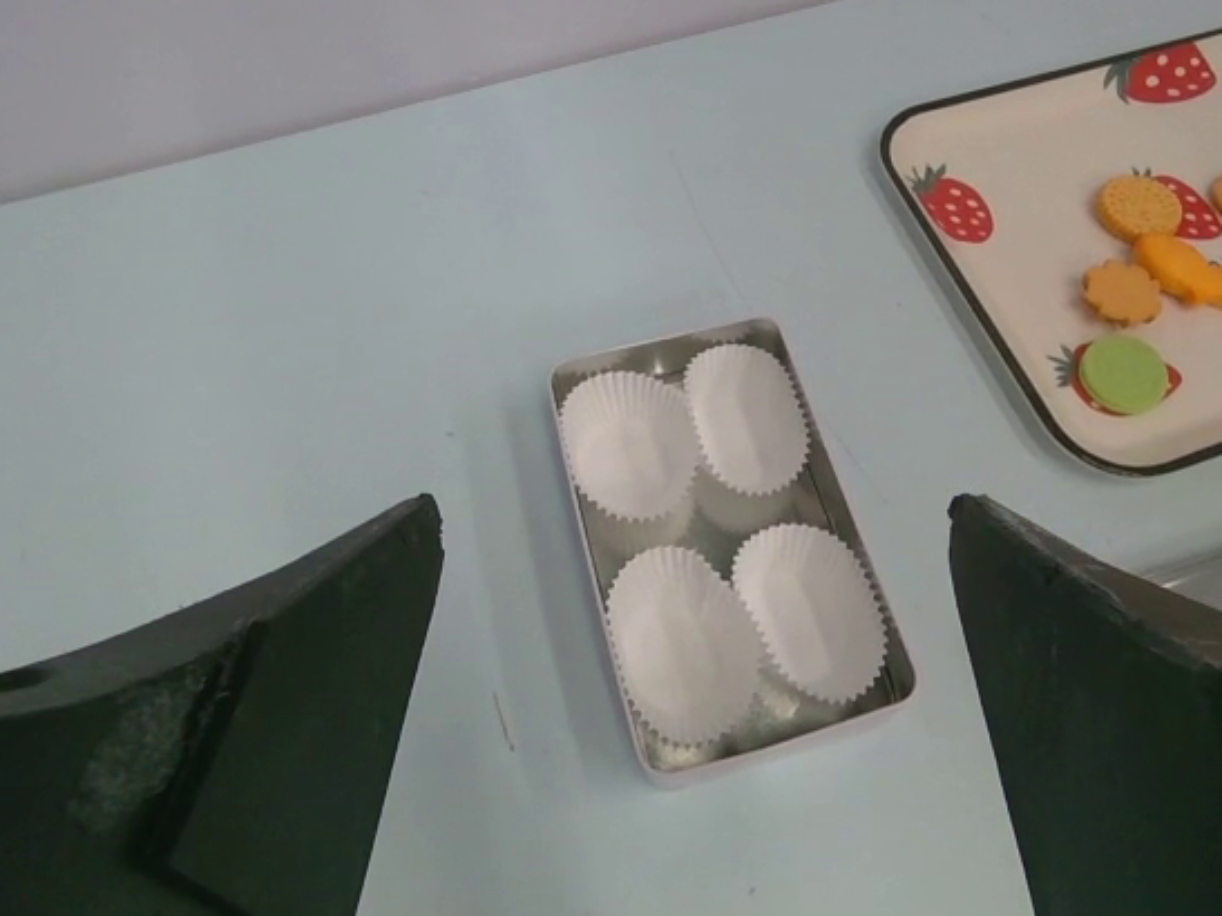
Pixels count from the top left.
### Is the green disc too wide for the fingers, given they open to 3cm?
Yes.

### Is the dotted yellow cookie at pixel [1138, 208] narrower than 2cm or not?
No.

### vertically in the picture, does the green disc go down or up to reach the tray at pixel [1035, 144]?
Up.

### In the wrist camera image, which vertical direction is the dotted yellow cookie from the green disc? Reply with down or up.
Up.

